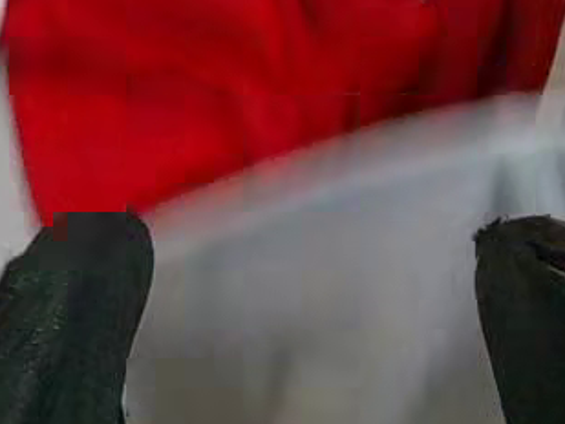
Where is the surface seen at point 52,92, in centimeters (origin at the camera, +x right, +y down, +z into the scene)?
(-11.7, -6.1, 36.9)

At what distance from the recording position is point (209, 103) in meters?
0.35

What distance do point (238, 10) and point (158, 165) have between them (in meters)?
0.10

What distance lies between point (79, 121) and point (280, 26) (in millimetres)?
113

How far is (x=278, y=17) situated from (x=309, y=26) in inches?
0.82

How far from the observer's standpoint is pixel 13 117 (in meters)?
0.36

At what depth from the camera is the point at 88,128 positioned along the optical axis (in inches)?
13.73

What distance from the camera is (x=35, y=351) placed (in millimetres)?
65

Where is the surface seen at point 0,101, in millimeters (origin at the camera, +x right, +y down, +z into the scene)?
(-145, -57, 372)

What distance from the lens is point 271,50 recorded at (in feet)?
1.21

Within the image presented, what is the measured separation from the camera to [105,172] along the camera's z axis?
332 mm

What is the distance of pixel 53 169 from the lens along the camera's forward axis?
0.33 meters

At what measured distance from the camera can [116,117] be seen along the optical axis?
1.154 feet

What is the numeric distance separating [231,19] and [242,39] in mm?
13

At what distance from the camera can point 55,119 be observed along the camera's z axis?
35.6 cm

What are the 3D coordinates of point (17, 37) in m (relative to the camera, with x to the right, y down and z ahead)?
(-0.142, -0.093, 0.386)
